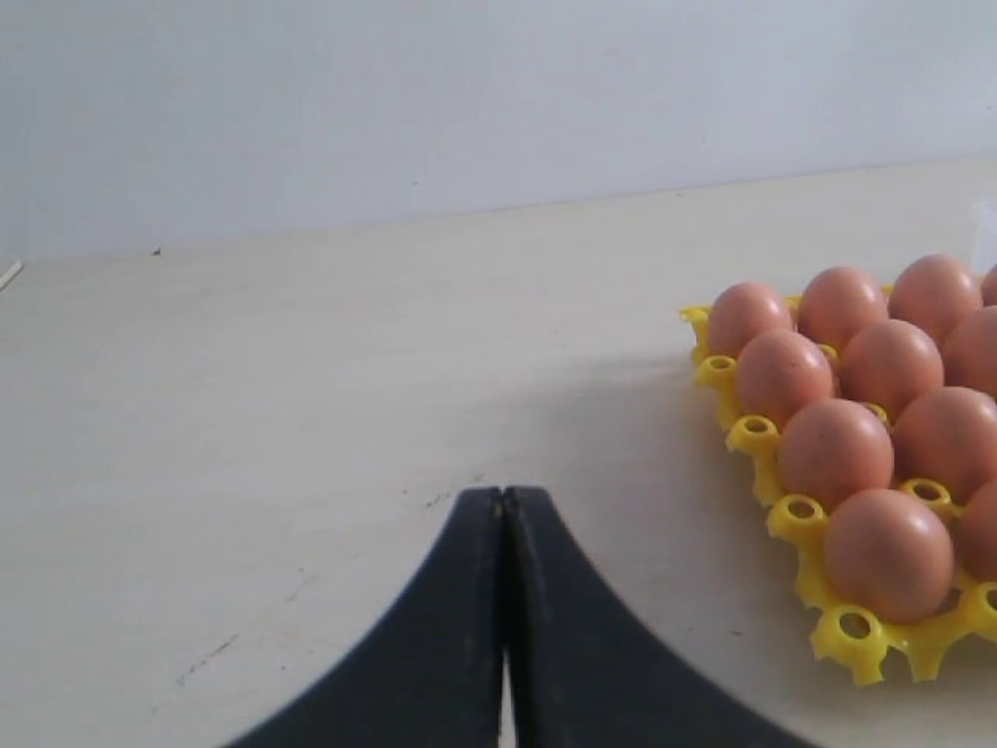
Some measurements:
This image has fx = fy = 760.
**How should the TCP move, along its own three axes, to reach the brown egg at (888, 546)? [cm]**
12.8 cm right, 8.1 cm down and 11.4 cm forward

